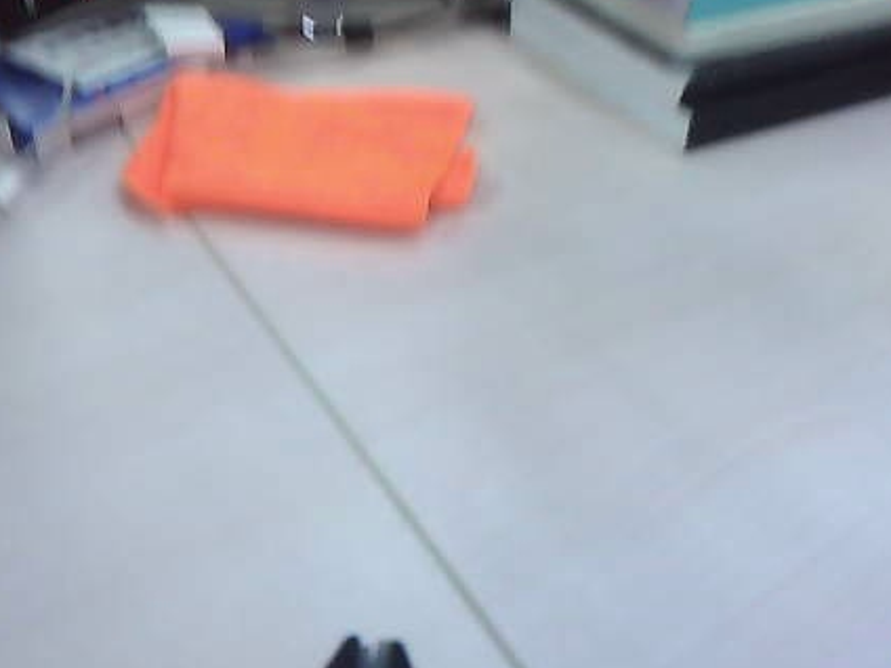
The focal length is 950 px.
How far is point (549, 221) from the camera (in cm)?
56.9
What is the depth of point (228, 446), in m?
0.404
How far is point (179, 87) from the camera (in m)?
0.588
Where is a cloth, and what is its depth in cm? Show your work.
Location: (234, 143)
Opposite edges: (141, 141), (473, 162)
Span in pixels = sqrt((473 - 141)^2 + (162 - 141)^2) = 333 px
True span ≈ 19.6 cm
Depth = focal length * true span / span in pixels = 950 * 19.6 / 333 = 55.9 cm
